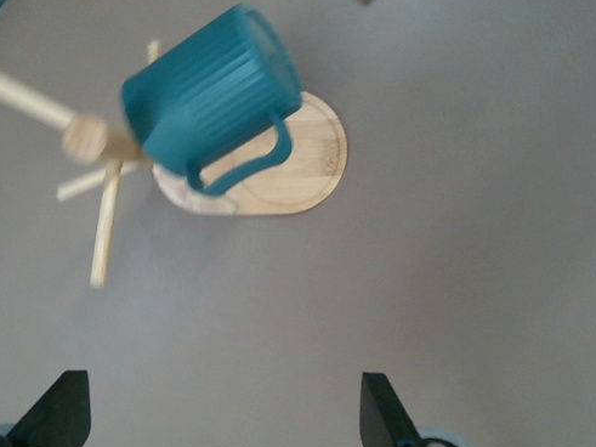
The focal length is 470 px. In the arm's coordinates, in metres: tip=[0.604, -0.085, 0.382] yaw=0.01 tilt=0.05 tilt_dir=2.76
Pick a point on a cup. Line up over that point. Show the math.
Cup: pixel (208, 91)
Spot straight below the gripper: (262, 254)
Offset right in the image ≈ -0.022 m
Offset up in the image ≈ 0.134 m
Image right, in the arm's axes = (cos(yaw), sin(yaw)) = (cos(0.01), sin(0.01)) = (1.000, 0.010)
Image up, in the arm's axes = (-sin(yaw), cos(yaw)) = (-0.010, 1.000)
Move = offset right * image right + offset up * image up = -0.022 * (1.000, 0.010) + 0.134 * (-0.010, 1.000) = (-0.023, 0.134) m
Goal = tip + move = (0.604, -0.085) + (-0.023, 0.134) = (0.581, 0.049) m
Distance to move = sqrt((-0.023)^2 + 0.134^2) = 0.136 m
Lined up before moving (within 0.02 m)? 0.136 >= 0.02, so no
